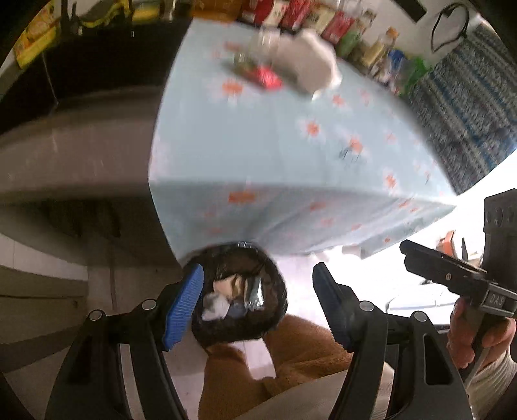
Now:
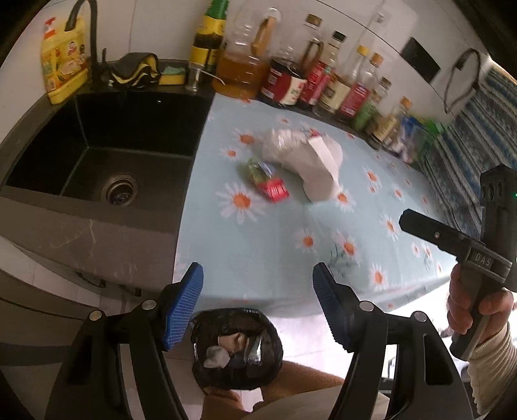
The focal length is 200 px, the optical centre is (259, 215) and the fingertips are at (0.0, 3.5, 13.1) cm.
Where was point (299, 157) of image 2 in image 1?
[292, 51]
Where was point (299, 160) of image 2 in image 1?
[293, 53]
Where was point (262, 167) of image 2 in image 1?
[252, 58]
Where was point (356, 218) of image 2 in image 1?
[357, 121]
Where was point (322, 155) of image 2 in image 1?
[317, 46]
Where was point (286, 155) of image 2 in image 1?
[277, 50]
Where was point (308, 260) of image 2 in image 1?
[316, 149]
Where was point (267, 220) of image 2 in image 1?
[263, 105]
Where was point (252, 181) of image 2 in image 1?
[242, 71]
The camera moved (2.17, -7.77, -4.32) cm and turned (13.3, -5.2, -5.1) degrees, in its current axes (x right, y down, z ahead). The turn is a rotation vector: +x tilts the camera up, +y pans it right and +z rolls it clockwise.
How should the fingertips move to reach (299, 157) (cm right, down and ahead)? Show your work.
In image 1: (292, 51)
Lens distortion: too large to triangulate
Depth by eye ~ 26.7 cm
Right of the camera ~ 5.5 cm
Down from the camera ~ -8.1 cm
Offset = (right, down, depth) - fingertips = (5.5, -8.1, 26.7) - (0.0, 3.5, 13.1) = (5.5, -11.6, 13.6) cm
Between the fingers? no
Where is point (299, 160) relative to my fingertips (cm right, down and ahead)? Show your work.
In image 1: (293, 53)
Lens distortion: too large to triangulate
Depth by eye ~ 26.7 cm
Right of the camera ~ 5.6 cm
Down from the camera ~ -7.7 cm
Offset = (right, down, depth) - fingertips = (5.6, -7.7, 26.7) - (0.0, 3.5, 13.1) = (5.6, -11.2, 13.6) cm
Between the fingers? no
